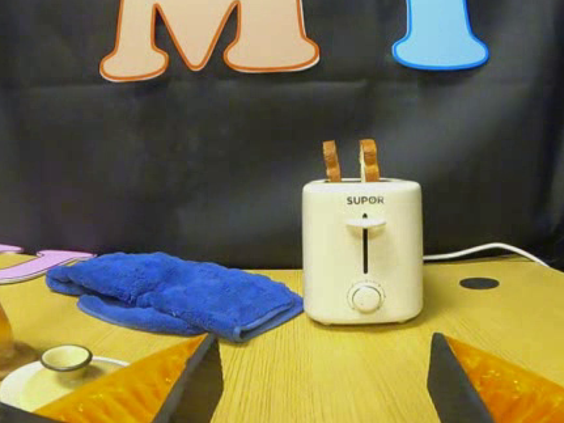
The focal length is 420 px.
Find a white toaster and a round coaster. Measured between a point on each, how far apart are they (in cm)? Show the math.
White toaster: pixel (360, 214), depth ≈ 43.1 cm
Round coaster: pixel (16, 362), depth ≈ 26.0 cm
Gap in the image plane ≈ 34.9 cm
Depth gap = 43.1 - 26.0 = 17.1 cm
Distance = √(gap in the image plane² + depth gap²) = √(34.9² + 17.1²) = 38.9 cm
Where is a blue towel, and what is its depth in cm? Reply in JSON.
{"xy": [156, 292], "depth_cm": 46.7}
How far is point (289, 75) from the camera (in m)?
0.704
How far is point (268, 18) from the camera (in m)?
0.692
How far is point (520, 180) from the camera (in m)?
0.683
